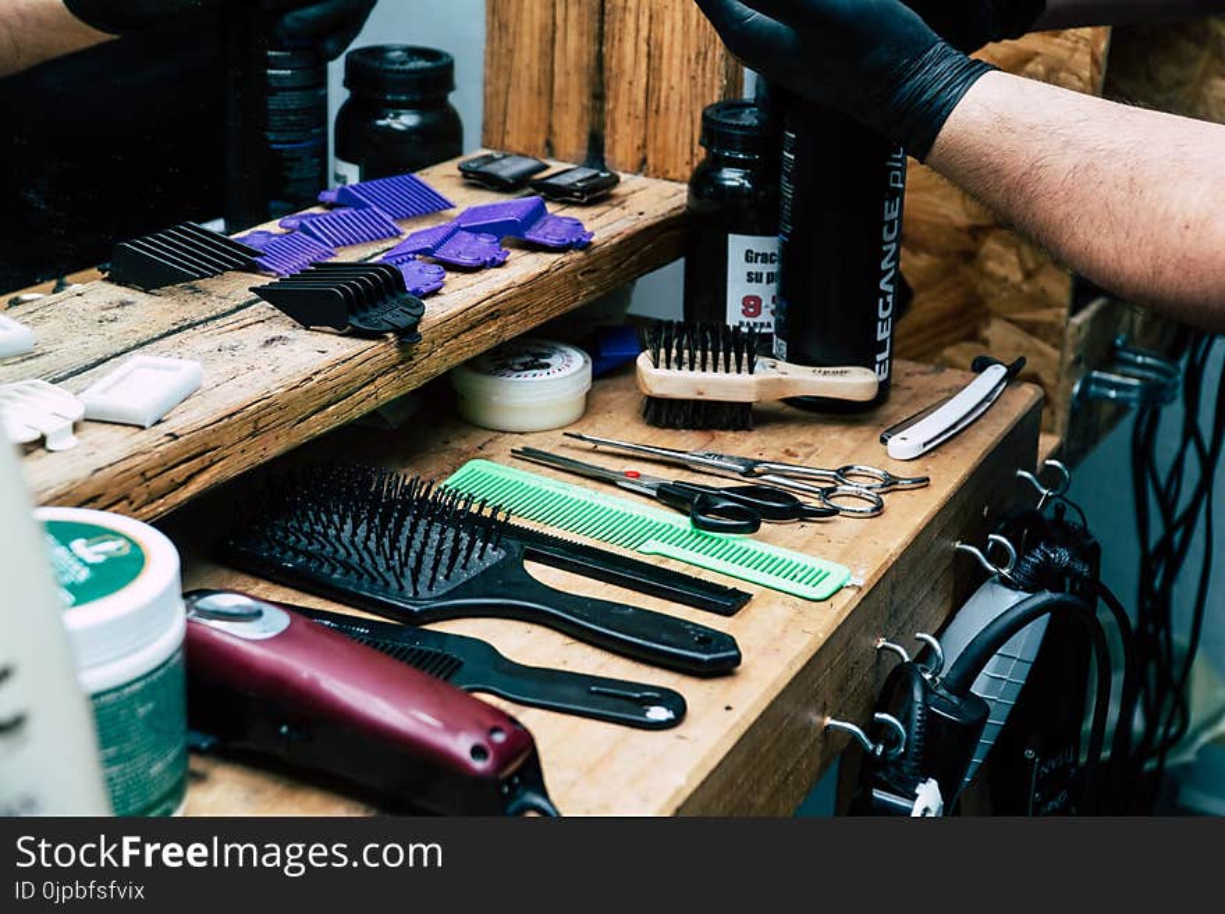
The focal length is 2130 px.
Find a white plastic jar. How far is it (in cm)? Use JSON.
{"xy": [127, 650], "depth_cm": 71.8}
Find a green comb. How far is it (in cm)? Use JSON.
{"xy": [646, 530], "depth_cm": 95.2}
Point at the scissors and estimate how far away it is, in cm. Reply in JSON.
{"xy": [784, 476], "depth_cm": 100.6}
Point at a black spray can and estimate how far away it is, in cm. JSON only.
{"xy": [838, 246], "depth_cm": 103.7}
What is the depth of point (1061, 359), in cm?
126.0
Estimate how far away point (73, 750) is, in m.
0.69
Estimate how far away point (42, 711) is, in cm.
68.3
